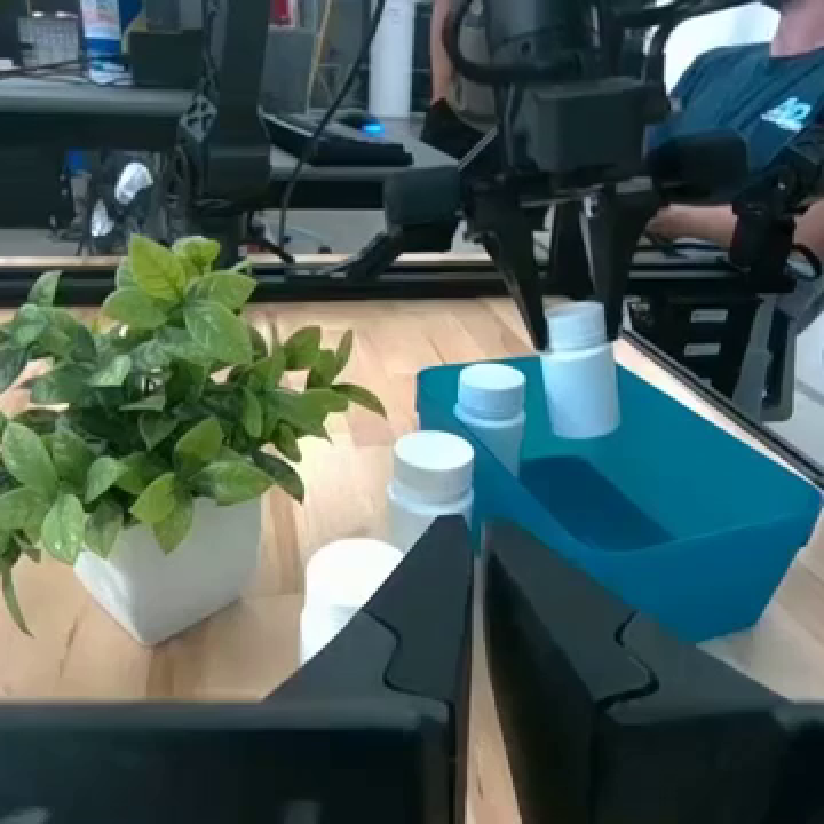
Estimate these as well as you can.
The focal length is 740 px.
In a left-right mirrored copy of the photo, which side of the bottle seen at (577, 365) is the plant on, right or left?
right
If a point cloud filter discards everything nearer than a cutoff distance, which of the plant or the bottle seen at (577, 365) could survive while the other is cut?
the bottle
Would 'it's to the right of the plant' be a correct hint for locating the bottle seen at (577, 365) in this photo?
yes
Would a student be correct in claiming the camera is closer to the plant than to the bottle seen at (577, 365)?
yes
